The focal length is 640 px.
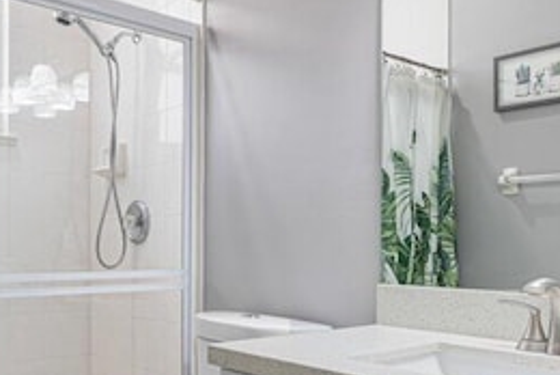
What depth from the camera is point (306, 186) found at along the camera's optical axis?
75.9 inches

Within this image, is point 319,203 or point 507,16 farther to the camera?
point 319,203

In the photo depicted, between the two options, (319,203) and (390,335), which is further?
(319,203)

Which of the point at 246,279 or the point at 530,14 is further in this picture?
the point at 246,279

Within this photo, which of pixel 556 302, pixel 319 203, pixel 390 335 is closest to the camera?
pixel 556 302

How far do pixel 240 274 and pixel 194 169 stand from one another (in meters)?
0.44

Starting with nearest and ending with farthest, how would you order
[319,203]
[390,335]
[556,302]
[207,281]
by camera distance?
1. [556,302]
2. [390,335]
3. [319,203]
4. [207,281]

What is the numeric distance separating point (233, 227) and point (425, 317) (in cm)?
81

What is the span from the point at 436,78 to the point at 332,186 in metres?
0.42

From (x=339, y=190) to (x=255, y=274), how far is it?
0.44m

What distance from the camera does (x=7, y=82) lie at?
76.4 inches

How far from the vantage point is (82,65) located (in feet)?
7.09

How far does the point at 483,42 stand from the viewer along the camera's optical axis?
155cm

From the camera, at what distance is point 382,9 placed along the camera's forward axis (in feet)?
5.79

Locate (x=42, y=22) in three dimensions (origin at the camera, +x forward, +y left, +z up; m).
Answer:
(2.02, 0.76, 0.52)

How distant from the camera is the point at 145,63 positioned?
2296 mm

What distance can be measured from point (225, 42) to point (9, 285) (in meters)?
1.10

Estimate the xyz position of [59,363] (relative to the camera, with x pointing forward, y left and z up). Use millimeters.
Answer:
(2100, 768, -610)

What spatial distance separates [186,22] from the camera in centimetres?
235

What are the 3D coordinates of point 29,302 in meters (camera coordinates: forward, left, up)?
(1.97, 0.81, -0.37)

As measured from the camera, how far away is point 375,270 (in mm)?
1713

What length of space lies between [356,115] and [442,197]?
37 cm

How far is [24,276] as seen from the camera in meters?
1.94
